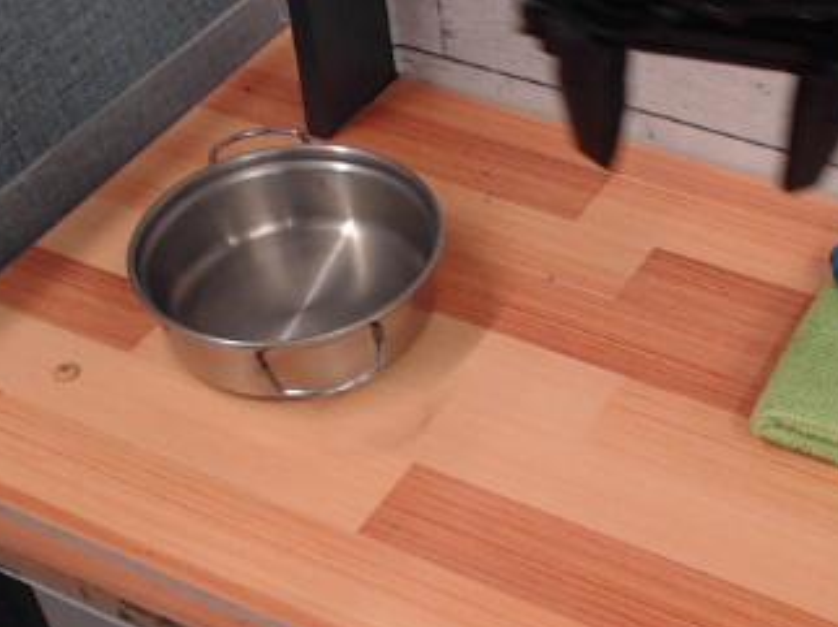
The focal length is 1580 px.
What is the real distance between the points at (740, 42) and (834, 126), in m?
0.033
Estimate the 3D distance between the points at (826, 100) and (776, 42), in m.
0.019
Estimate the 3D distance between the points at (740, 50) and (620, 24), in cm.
3.1
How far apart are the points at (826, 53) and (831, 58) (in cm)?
0.6
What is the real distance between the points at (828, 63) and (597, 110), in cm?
6.3
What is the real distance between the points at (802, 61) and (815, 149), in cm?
2.5
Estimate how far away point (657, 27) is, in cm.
40.0
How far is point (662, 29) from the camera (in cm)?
40.0
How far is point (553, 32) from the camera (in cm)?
40.6
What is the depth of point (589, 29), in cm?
39.3
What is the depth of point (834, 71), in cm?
39.2
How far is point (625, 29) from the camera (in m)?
0.402
